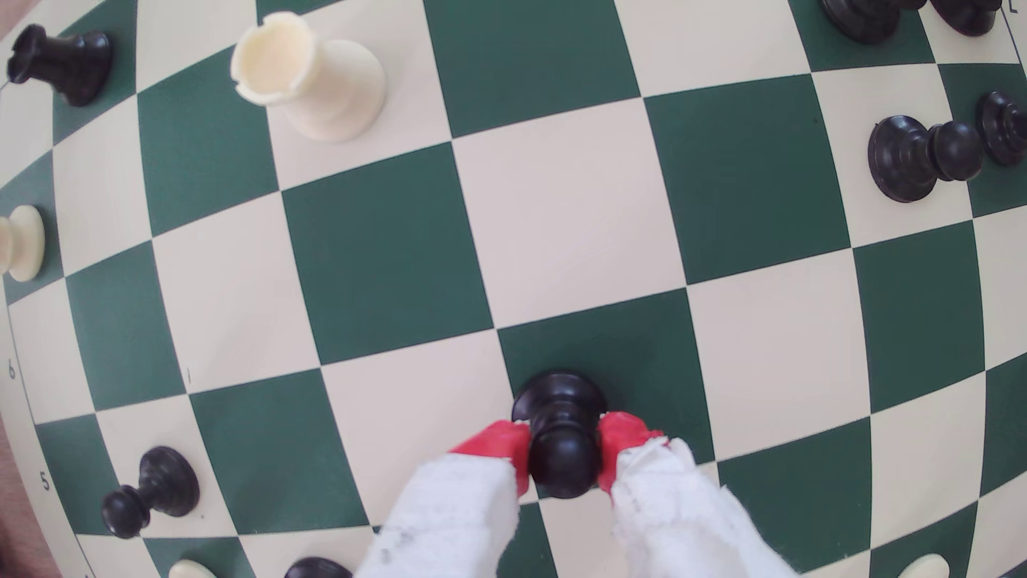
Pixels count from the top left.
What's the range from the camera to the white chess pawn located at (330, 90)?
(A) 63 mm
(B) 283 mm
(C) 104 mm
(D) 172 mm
C
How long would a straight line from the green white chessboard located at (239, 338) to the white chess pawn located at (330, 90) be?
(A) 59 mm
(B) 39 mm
A
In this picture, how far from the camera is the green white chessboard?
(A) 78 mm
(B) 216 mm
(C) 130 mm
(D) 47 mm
C
